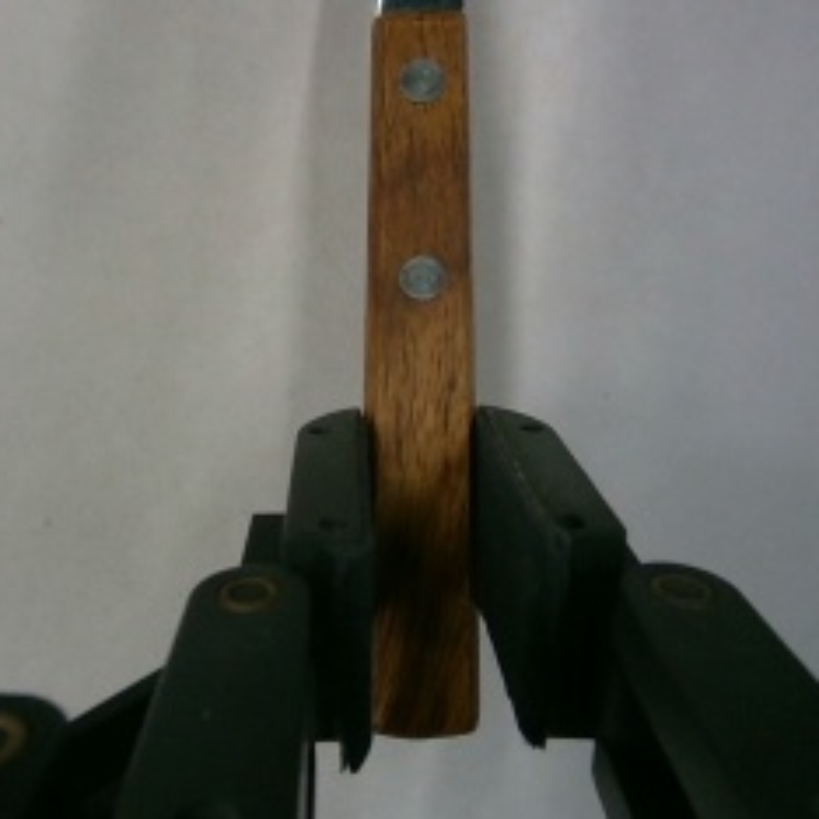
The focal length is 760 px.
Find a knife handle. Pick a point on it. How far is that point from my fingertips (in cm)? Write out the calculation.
Where the fingertips would meet: at (425, 463), depth ≈ 11.2 cm
Knife handle: at (421, 355), depth ≈ 8.9 cm
Forward = object depth − fingertip depth = 8.9 − 11.2 = -2.3 cm
Right of the fingertips ≈ -0.3 cm
Down from the fingertips ≈ -1.4 cm
Straight-line distance = √(forward² + right² + down²) = √((-2.3)² + (-0.3)² + (-1.4)²) = 2.7 cm
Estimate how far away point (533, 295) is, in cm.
12.7
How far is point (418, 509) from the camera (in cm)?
8.7
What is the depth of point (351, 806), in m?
0.127
